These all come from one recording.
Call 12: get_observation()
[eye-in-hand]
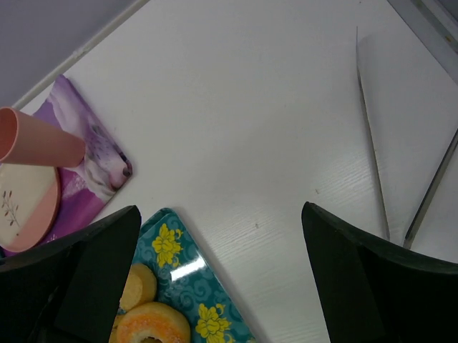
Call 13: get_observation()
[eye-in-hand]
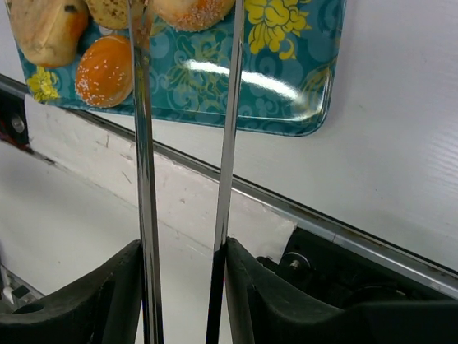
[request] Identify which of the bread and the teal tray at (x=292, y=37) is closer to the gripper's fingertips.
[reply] the teal tray
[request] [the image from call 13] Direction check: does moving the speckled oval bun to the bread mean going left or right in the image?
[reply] left
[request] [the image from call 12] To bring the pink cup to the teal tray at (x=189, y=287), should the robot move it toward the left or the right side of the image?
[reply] right
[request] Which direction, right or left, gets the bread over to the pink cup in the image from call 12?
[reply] left
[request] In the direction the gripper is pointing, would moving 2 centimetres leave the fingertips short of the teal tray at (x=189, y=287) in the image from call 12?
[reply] yep
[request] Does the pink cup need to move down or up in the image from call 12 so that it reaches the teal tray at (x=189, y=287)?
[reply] down
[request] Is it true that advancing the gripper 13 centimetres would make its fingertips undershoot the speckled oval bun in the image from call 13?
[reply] yep
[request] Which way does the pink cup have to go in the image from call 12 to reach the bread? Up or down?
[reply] down
